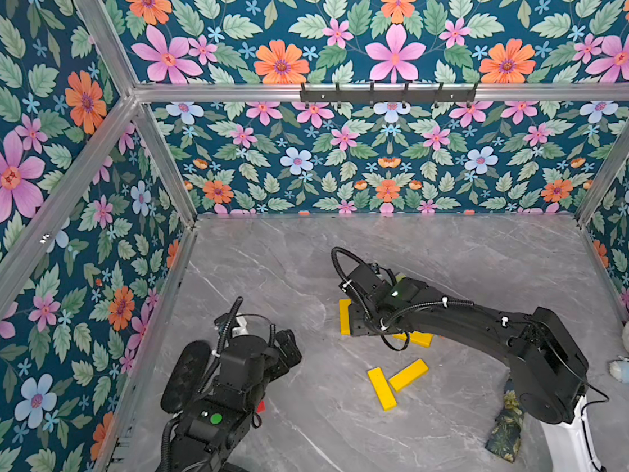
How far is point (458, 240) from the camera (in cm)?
117.2
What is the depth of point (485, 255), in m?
1.14
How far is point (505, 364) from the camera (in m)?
0.51
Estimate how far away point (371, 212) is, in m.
1.26
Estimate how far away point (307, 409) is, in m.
0.88
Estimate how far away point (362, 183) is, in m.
1.18
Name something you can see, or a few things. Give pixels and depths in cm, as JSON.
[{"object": "camouflage cloth pouch", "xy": [503, 439], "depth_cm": 80.5}]
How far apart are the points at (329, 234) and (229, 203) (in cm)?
32.2
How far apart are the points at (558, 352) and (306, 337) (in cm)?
59.9
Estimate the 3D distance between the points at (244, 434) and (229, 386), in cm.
7.1
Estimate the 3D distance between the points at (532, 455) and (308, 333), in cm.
54.0
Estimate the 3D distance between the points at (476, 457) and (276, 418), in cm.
41.2
